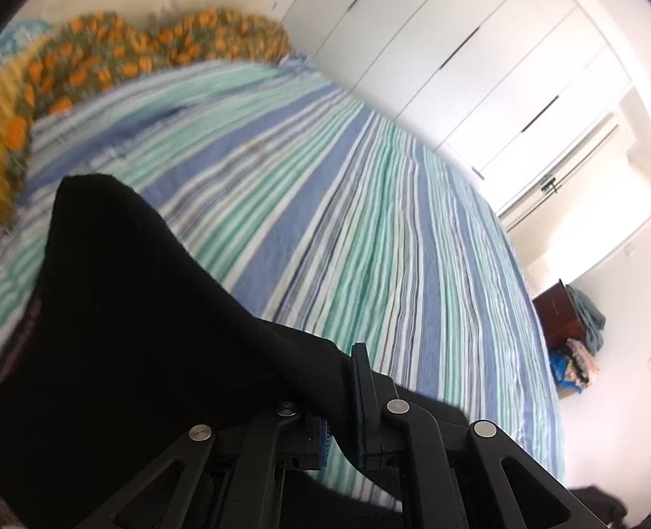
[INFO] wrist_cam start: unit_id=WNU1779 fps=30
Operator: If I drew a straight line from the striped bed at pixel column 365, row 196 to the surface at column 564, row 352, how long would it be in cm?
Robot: 203.5
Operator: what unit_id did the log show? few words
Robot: unit_id is WNU1779
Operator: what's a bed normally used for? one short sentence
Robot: A bed is normally used for sleeping or resting.
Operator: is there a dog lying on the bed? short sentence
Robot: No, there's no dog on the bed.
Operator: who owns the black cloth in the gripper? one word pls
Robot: Unknown
